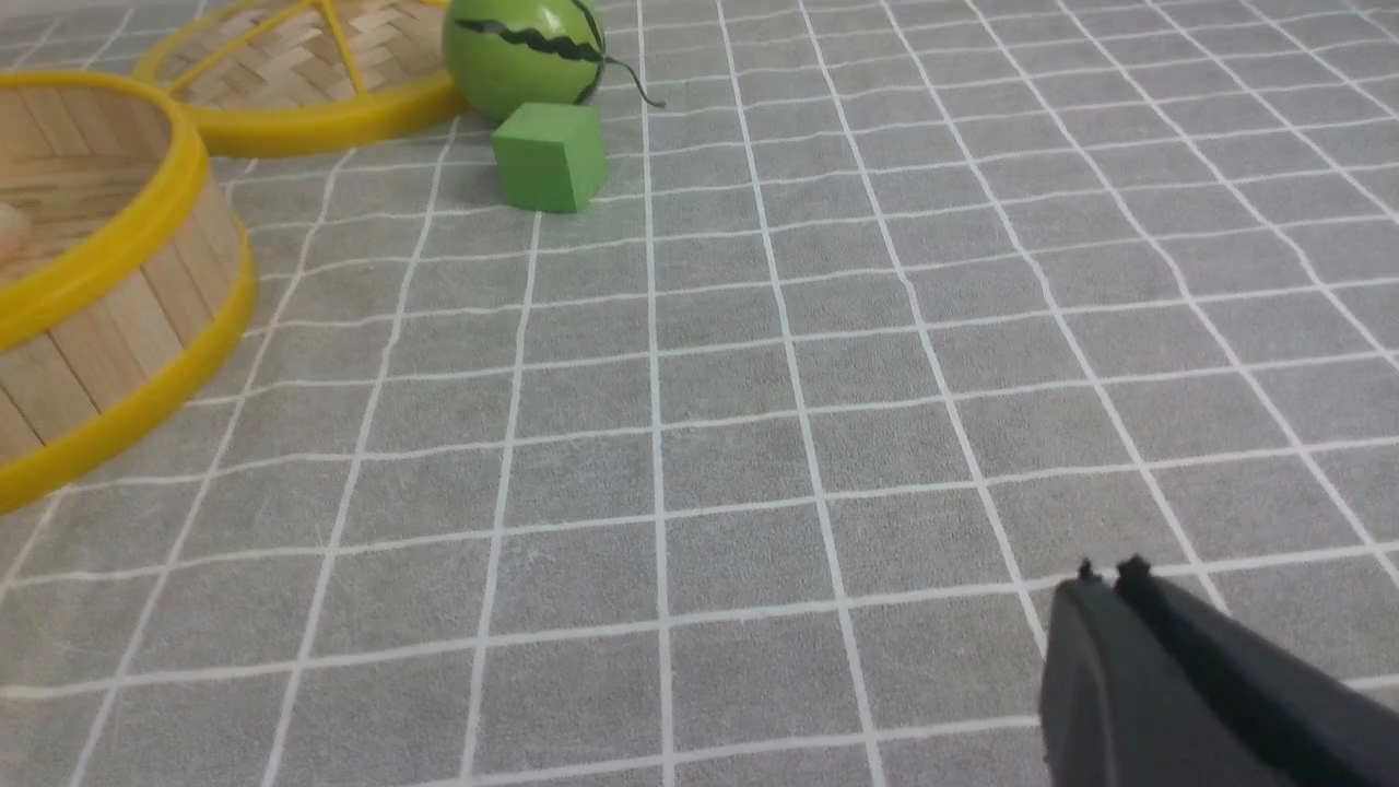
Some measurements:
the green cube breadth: 5 cm
